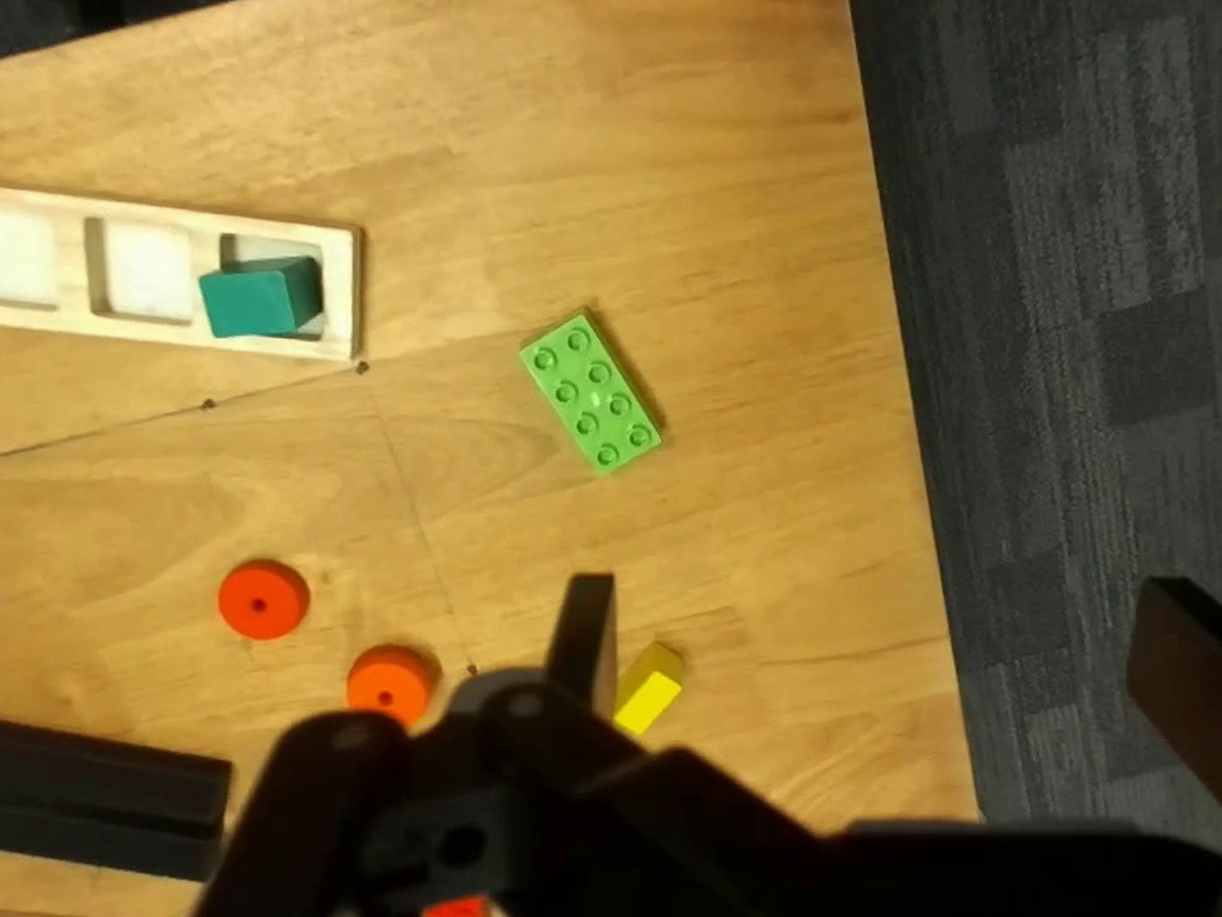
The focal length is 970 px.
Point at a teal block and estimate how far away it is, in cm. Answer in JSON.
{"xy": [258, 300], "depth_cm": 36.6}
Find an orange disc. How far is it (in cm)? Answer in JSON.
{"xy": [389, 677], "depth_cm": 44.2}
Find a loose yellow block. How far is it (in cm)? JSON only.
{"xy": [651, 690], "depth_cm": 44.5}
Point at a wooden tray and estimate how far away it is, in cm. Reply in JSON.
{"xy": [73, 270], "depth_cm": 38.3}
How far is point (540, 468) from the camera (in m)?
0.435
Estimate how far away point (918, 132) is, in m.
1.144
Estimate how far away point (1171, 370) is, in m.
1.276
